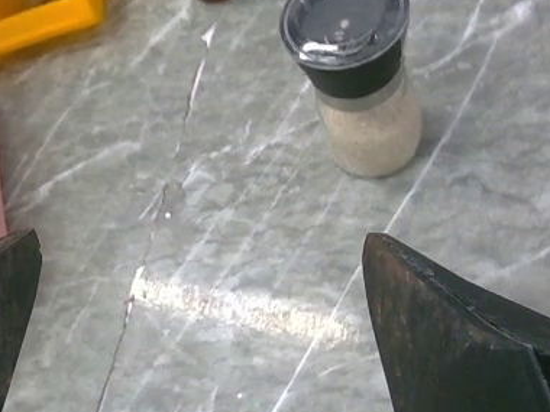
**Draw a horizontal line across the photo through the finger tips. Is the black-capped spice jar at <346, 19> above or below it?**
Above.

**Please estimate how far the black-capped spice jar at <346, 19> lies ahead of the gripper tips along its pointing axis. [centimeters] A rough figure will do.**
15 cm.

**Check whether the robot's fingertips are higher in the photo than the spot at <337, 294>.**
Yes.

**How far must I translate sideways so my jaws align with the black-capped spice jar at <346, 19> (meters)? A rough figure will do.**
Right: 0.07 m.

